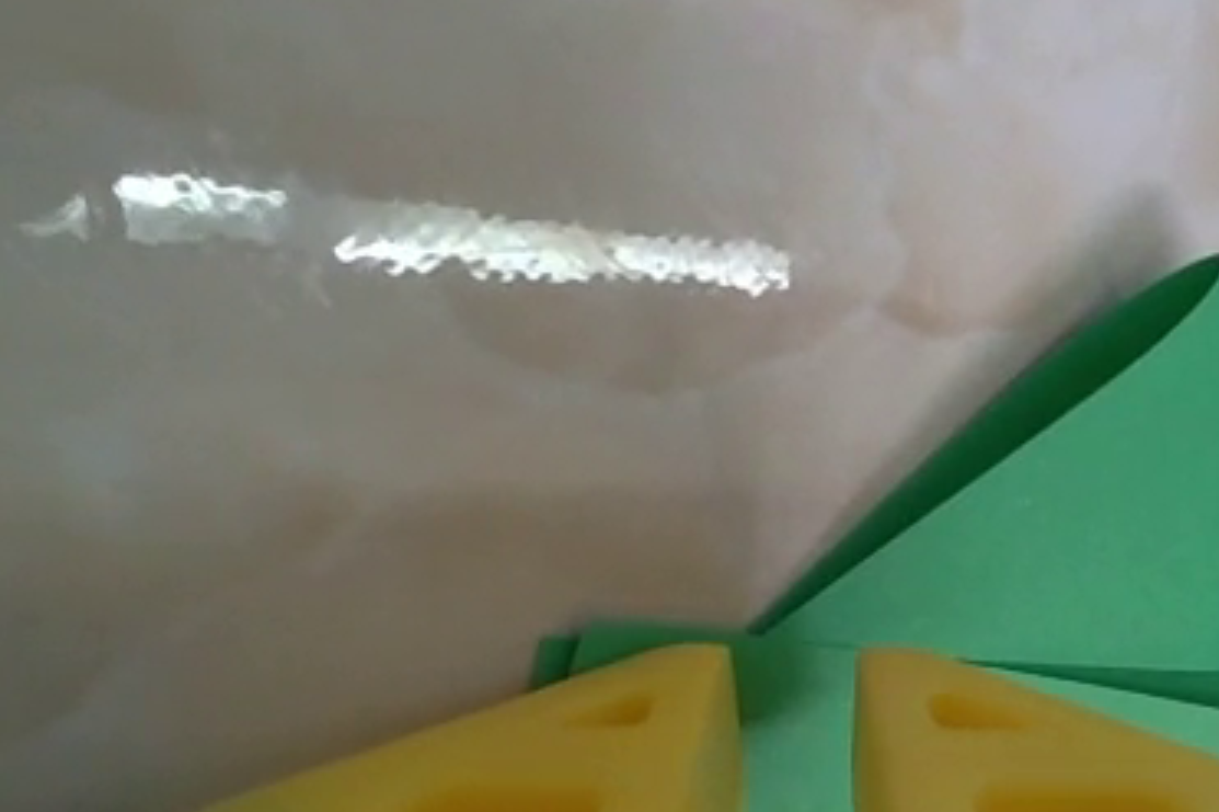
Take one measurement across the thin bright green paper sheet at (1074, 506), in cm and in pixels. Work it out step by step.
Real size ≈ 3.1 cm
Edge pixels: (1047, 670), (1106, 317)
Apparent size = √((1106 − 1047)² + (670 − 317)²) = 358 px
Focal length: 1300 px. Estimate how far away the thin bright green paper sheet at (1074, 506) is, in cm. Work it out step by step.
Depth = focal length × real size ÷ apparent size = 1300 × 3.1 ÷ 358 = 11.3 cm
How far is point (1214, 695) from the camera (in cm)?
12.6
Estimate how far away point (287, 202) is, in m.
0.071
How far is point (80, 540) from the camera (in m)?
0.067
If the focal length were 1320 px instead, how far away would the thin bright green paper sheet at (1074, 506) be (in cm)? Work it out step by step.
Depth = focal length × real size ÷ apparent size = 1320 × 3.1 ÷ 358 = 11.4 cm
